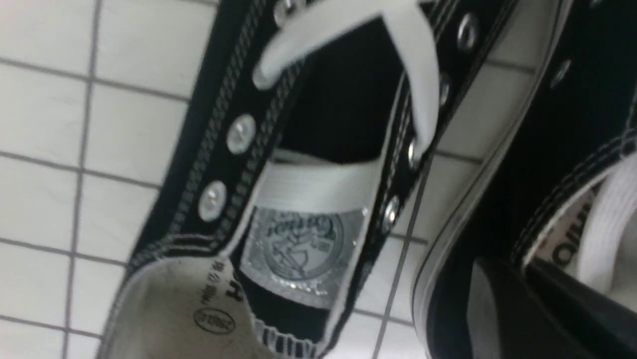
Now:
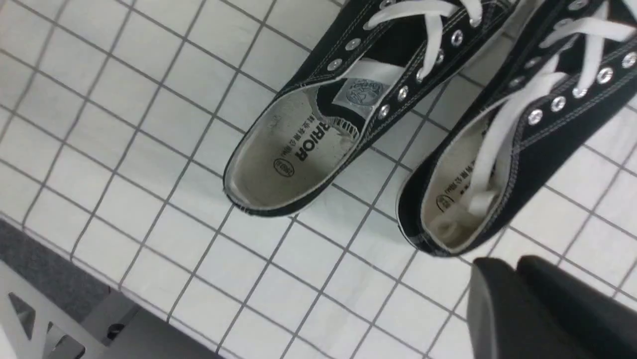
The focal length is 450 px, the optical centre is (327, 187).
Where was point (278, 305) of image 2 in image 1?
out of view
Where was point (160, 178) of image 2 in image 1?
out of view
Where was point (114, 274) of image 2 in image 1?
out of view
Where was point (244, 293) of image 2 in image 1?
out of view
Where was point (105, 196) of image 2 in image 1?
out of view
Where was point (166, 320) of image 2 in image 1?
out of view
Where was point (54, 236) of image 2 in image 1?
out of view
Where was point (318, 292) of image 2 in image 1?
out of view
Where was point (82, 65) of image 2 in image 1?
out of view
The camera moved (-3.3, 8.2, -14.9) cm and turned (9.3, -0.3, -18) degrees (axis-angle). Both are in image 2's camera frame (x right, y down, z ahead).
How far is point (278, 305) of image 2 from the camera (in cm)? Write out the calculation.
Match in image 1: out of view, so can't triangulate
Depth by eye ≈ 35.5 cm
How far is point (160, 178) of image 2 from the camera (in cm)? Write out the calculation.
Match in image 1: out of view, so can't triangulate
Depth by eye ≈ 35.9 cm
